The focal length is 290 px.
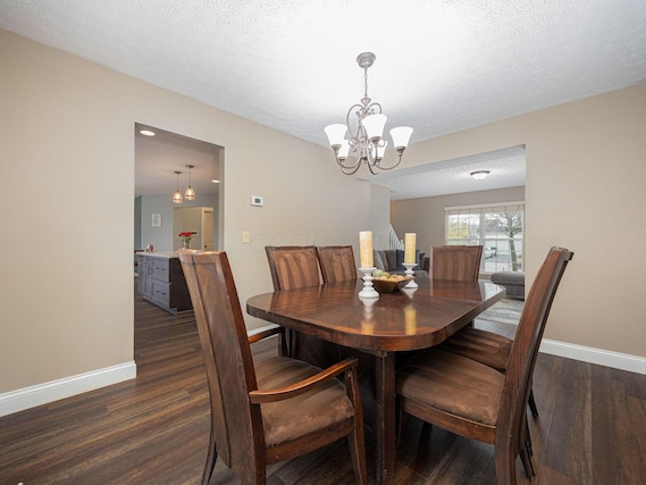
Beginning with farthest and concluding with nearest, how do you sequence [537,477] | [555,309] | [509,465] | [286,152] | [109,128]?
[286,152] > [555,309] > [109,128] > [537,477] > [509,465]

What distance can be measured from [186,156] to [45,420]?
149 inches

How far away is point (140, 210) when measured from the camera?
8628 mm

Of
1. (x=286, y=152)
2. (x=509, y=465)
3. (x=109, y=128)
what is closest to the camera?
(x=509, y=465)

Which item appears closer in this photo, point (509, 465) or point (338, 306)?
point (509, 465)

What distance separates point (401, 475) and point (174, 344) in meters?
2.55

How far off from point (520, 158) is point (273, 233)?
13.4ft

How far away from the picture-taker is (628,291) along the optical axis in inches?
97.6

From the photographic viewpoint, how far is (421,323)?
3.85ft

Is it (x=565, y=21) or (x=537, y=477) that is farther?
(x=565, y=21)

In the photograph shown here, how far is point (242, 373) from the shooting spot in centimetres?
91

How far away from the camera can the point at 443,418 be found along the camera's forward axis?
1.14 m

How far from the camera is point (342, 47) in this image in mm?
1965

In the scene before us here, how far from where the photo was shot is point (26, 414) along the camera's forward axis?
1765 mm

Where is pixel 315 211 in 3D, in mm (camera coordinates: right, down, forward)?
(-113, -422, 3964)

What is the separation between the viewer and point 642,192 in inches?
95.8

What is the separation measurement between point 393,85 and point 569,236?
7.16 feet

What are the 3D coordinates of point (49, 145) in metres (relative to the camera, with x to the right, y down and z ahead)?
(-1.87, -0.66, 1.95)

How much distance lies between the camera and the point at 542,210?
2.90 meters

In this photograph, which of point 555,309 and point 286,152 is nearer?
point 555,309

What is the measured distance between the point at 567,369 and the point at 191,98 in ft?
13.5

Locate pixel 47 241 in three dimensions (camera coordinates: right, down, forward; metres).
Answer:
(-1.87, -0.01, 1.94)

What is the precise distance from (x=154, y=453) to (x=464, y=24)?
295 centimetres
